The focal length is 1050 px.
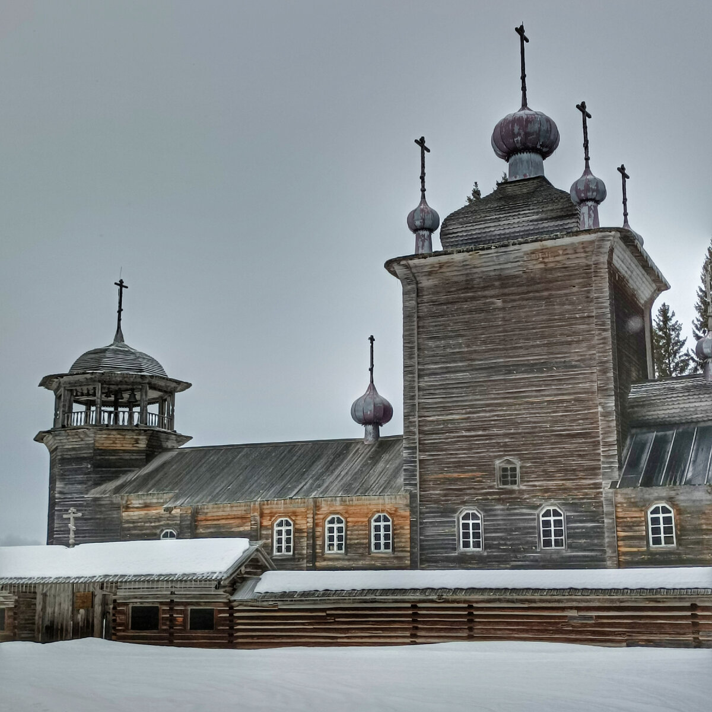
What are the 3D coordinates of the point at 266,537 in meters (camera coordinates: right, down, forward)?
(-2.67, 5.44, 31.38)

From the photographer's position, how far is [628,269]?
1150 inches

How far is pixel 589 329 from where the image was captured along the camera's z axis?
2717 cm

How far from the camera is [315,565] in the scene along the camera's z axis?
3033 cm

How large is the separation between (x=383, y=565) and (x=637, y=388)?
8535mm

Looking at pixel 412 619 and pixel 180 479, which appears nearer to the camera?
pixel 412 619

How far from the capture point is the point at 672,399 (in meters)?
27.6

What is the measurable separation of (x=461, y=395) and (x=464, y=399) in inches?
5.9

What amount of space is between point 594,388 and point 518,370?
6.70 feet

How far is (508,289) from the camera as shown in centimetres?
2816

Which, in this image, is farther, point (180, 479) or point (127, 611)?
point (180, 479)

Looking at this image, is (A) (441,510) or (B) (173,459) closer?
(A) (441,510)

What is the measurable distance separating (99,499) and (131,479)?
1.25 meters

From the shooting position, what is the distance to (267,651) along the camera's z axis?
23.7 m

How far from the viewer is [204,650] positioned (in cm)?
2434

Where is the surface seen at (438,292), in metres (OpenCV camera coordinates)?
(2.28, -1.77, 29.08)

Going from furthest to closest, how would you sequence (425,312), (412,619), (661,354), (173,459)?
1. (661,354)
2. (173,459)
3. (425,312)
4. (412,619)

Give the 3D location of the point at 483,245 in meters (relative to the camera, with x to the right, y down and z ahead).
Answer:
(3.42, -2.95, 28.12)

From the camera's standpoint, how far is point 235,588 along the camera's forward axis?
2584 centimetres

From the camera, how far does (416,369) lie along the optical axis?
28891 mm

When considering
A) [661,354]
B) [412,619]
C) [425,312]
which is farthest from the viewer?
[661,354]

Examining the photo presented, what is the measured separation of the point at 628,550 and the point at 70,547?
49.5ft

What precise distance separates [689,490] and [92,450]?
19882mm
